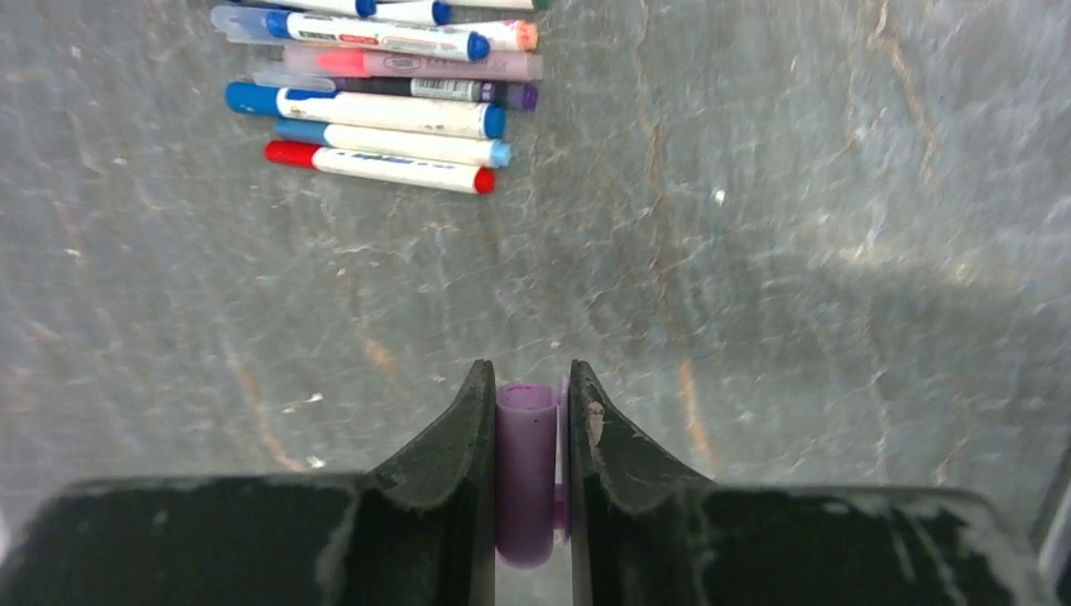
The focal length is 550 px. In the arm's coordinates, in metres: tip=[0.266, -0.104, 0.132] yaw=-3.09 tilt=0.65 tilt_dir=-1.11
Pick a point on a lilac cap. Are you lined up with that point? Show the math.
Lilac cap: at (526, 409)
Spot straight below the gripper: (613, 271)
Gap right in the picture ≈ 0.005 m (measured in the arm's xy plane; from this camera angle, the point appears left of the landing spot)
Gap up in the picture ≈ 0.002 m
Picture right, in the arm's axes = (cos(yaw), sin(yaw)) = (cos(-3.09), sin(-3.09)) = (-0.999, -0.052)
Picture up, in the arm's axes = (-sin(yaw), cos(yaw)) = (0.052, -0.999)
Move = gap right * picture right + gap up * picture up = 0.005 * (-0.999, -0.052) + 0.002 * (0.052, -0.999) = (-0.005, -0.002) m
New position = tip + move = (0.266, -0.104) + (-0.005, -0.002) = (0.261, -0.106) m
Distance to move = sqrt((-0.005)^2 + (-0.002)^2) = 0.005 m
Lined up (within 0.02 m)? 0.005 < 0.02, so yes
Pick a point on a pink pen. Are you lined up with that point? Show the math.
Pink pen: at (321, 62)
Spot straight below the gripper: (613, 271)
Gap right in the picture ≈ -0.133 m
Gap up in the picture ≈ 0.095 m
Picture right, in the arm's axes = (cos(yaw), sin(yaw)) = (cos(-3.09), sin(-3.09)) = (-0.999, -0.052)
Picture up, in the arm's axes = (-sin(yaw), cos(yaw)) = (0.052, -0.999)
Move = gap right * picture right + gap up * picture up = -0.133 * (-0.999, -0.052) + 0.095 * (0.052, -0.999) = (0.138, -0.088) m
New position = tip + move = (0.266, -0.104) + (0.138, -0.088) = (0.404, -0.192) m
Distance to move = sqrt(0.138^2 + (-0.088)^2) = 0.164 m
Lined up (within 0.02 m)? 0.164 >= 0.02, so no
